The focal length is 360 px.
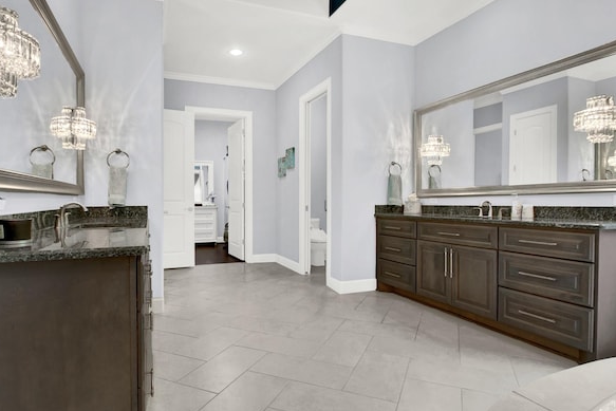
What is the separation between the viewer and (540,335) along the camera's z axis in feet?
8.09

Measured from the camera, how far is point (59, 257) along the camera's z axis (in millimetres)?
1160

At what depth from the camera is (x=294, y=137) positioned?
5.17m

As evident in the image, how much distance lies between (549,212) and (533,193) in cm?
21

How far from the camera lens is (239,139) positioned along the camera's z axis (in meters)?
5.96

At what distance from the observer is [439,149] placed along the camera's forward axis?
13.2ft

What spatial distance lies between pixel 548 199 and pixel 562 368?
1.30 meters

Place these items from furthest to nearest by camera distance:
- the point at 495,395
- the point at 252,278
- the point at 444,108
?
the point at 252,278 → the point at 444,108 → the point at 495,395

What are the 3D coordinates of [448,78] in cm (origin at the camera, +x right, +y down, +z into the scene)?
(150, -136, 390)

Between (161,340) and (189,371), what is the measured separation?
58cm

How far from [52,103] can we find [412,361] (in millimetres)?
2724

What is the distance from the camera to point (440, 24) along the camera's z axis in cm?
391

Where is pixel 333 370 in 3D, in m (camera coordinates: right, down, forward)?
(0.15, 0.99, 2.16)

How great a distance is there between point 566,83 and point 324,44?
2556 mm

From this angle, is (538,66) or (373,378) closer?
(373,378)

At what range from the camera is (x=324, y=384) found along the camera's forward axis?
6.57 feet

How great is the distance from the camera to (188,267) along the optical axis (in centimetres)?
526

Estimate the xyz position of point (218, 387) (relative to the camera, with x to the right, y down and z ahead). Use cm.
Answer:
(-50, 100, 196)

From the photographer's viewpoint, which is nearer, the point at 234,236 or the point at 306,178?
the point at 306,178

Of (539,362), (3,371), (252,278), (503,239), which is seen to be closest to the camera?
(3,371)

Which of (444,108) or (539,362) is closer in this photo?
(539,362)

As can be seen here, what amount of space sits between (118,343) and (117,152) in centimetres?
234

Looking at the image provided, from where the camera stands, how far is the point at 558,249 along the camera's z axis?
7.76ft
